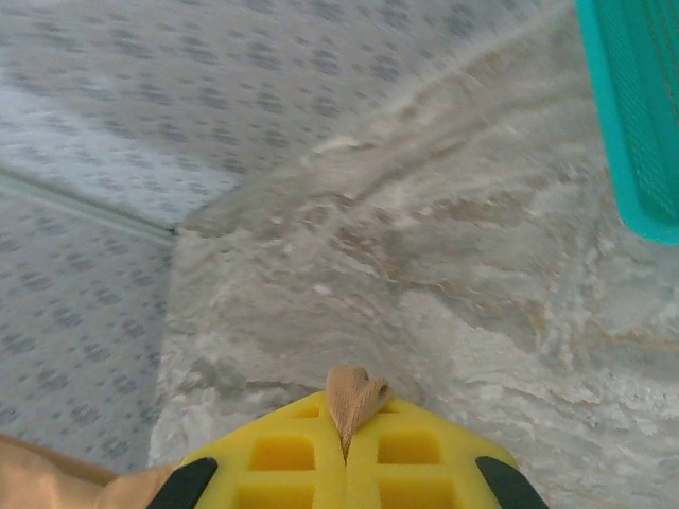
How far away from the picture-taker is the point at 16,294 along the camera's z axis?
2.416ft

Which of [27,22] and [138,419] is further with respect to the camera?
[138,419]

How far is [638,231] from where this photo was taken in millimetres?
276

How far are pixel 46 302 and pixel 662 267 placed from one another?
92.9 cm

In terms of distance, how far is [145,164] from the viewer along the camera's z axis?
77.6cm

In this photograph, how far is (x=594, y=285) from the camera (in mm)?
376

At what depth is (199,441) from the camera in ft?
2.21

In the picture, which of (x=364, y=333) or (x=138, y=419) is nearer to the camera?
(x=364, y=333)

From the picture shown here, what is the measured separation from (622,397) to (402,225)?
295 millimetres

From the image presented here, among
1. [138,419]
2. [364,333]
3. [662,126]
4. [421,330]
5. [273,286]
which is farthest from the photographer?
[138,419]

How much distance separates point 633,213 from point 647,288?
109 mm

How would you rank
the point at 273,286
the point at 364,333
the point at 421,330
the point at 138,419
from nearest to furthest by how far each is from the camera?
the point at 421,330, the point at 364,333, the point at 273,286, the point at 138,419

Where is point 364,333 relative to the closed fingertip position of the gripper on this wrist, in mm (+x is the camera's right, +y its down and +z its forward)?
(29, 64, 433)

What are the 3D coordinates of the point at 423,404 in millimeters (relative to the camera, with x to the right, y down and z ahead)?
(90, 163, 449)

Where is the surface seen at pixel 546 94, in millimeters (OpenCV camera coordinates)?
(231, -180, 460)

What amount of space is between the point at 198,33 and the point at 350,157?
264 millimetres

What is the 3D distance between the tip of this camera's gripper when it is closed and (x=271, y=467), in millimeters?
25

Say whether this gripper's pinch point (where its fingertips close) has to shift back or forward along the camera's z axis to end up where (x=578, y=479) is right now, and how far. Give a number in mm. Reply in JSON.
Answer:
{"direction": "forward", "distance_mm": 249}

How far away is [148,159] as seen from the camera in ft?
2.49

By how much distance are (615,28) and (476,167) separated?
17.9 cm

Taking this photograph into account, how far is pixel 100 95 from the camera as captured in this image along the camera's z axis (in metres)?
0.62

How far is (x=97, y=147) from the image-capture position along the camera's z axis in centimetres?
72.4

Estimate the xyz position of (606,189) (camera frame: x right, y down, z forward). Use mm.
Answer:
(254, -63, 393)

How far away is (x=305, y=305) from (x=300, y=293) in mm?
23

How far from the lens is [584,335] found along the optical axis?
1.215ft

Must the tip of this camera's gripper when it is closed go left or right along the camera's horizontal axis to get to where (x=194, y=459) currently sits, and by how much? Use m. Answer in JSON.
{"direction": "left", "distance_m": 0.024}

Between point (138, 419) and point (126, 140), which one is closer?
point (126, 140)
